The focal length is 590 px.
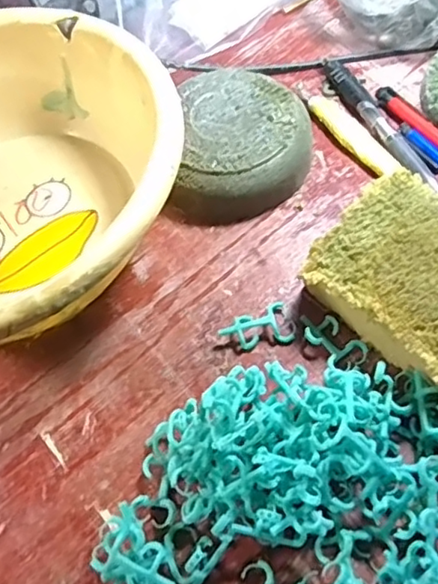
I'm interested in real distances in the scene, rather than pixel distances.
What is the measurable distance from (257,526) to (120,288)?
0.157 metres

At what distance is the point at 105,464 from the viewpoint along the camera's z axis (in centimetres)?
30.9

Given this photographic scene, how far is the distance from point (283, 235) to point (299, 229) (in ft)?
0.035

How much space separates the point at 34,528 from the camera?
0.298 metres

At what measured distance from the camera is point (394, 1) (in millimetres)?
383

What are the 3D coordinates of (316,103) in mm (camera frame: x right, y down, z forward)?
(68, -131, 396)

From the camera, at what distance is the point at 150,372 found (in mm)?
328

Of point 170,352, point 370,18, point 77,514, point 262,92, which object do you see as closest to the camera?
point 77,514

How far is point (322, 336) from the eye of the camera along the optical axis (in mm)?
320

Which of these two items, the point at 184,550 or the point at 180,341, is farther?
the point at 180,341

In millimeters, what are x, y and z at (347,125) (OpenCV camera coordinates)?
(87, -113, 385)

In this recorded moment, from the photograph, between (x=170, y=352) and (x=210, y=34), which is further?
(x=210, y=34)

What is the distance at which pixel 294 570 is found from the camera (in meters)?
0.274

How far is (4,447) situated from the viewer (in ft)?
1.051

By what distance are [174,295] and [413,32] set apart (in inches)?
10.03

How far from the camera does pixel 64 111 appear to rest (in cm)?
41.2

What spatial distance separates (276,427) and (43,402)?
0.426 ft

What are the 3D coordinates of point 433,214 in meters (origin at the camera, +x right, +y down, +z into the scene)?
(0.116, -0.042, 0.307)

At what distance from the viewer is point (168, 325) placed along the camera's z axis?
34.0 cm

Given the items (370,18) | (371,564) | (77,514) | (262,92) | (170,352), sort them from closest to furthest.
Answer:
(371,564) < (77,514) < (170,352) < (262,92) < (370,18)

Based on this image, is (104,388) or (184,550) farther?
(104,388)

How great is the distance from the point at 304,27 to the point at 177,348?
0.934 feet

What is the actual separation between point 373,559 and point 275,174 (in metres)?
0.210
